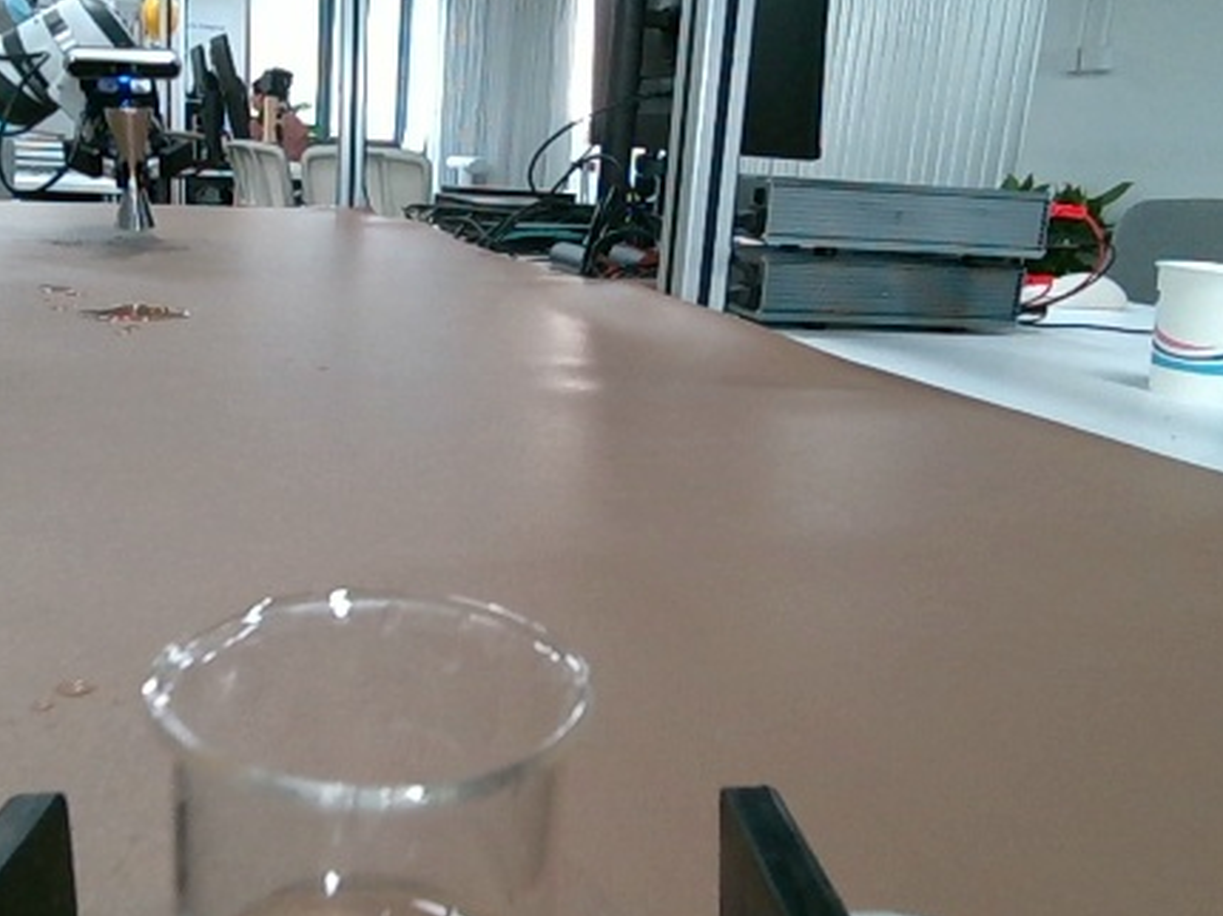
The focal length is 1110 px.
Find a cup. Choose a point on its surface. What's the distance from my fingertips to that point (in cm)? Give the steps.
Where the fingertips would meet: pixel (400, 803), depth ≈ 16.4 cm
Cup: pixel (368, 840), depth ≈ 19.6 cm
Ahead = object depth − fingertip depth = 19.6 − 16.4 = 3.2 cm
Right of the fingertips ≈ -0.8 cm
Down from the fingertips ≈ 1.8 cm
Straight-line distance = √(ahead² + right² + down²) = √(3.2² + (-0.8)² + 1.8²) = 3.8 cm
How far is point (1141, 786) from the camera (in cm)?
22.6
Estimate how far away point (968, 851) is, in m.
0.20
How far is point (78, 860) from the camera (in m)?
0.19
